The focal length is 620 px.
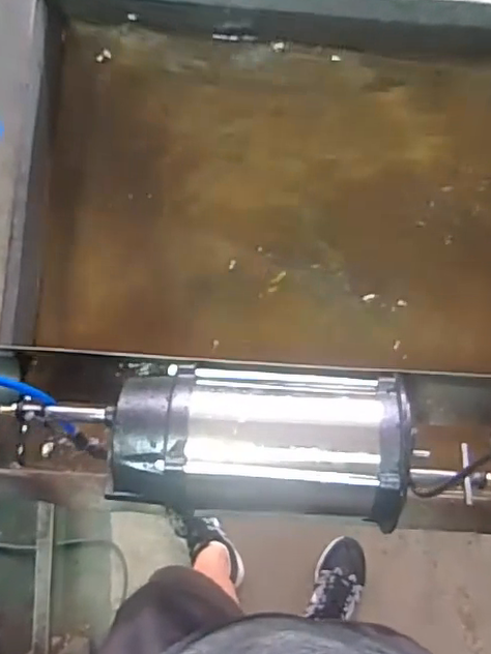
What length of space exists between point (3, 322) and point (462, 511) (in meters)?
0.514

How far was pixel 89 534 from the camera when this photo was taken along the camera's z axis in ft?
4.444

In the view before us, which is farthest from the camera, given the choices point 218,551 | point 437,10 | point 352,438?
point 218,551

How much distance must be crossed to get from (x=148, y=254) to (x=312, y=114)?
0.290 m

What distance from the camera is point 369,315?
2.706 feet

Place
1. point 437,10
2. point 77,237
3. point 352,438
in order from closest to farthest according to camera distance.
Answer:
point 352,438
point 437,10
point 77,237

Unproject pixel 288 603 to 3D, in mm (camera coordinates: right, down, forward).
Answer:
(93, 606, 1277)

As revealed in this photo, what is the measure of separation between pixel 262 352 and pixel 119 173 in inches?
11.64

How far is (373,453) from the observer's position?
49.6cm

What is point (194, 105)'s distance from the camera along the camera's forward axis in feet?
2.803

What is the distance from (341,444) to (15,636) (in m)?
1.173

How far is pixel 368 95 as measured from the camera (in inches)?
33.85

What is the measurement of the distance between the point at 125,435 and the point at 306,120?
1.780ft

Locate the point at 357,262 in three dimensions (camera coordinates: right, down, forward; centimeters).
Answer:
(15.0, -8.1, 82.8)

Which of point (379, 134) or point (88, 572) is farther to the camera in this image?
point (88, 572)

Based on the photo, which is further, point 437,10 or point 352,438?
point 437,10

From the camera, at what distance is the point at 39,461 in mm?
705

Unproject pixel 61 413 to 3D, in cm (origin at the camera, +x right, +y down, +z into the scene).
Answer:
(-15.6, 7.7, 53.3)

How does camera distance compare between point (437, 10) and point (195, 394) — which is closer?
point (195, 394)

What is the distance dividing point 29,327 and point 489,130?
647mm

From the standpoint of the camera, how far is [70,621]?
52.00 inches

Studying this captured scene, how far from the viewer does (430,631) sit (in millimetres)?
1296

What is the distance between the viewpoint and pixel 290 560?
129.4 centimetres
